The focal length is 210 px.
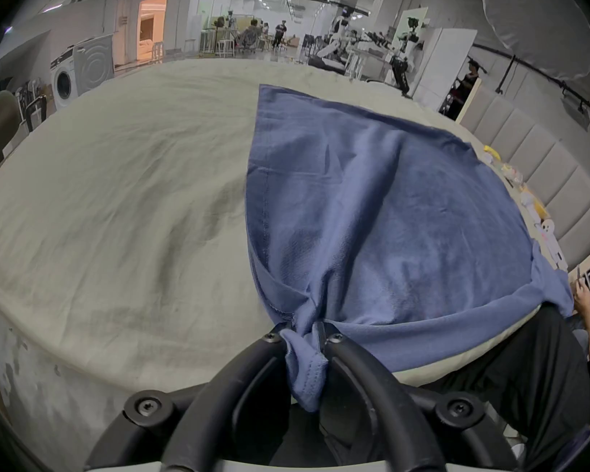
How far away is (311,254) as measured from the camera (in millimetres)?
140

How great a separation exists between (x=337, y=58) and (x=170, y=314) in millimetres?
4535

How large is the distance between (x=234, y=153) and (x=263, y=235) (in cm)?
10.5

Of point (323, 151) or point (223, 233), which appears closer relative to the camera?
point (223, 233)

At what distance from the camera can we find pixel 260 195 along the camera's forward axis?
16.5cm

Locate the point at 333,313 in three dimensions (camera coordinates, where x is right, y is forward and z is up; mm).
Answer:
(23, 119, -47)

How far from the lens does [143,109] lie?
0.242m

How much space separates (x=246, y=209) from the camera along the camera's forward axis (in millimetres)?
155

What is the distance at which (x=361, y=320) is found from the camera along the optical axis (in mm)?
119

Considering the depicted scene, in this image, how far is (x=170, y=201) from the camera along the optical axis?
14.6 cm

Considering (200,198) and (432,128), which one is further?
(432,128)

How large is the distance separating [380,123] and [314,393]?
41.7cm

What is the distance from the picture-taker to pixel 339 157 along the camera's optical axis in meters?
0.220

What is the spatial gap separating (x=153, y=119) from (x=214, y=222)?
22.6cm

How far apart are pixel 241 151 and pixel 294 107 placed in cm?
16.2

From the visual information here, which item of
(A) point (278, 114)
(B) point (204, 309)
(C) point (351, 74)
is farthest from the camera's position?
(C) point (351, 74)

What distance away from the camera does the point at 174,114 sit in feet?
0.771

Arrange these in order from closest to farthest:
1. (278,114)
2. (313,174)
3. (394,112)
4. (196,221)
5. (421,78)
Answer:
(196,221), (313,174), (278,114), (394,112), (421,78)

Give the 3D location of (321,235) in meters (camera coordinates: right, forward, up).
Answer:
(0.019, 0.150, 0.000)

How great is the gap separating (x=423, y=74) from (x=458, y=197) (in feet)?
12.372

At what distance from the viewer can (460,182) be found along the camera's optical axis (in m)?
0.280

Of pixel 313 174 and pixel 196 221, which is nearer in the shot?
pixel 196 221

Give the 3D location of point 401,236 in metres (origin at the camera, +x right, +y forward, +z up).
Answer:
(0.095, 0.168, -0.001)
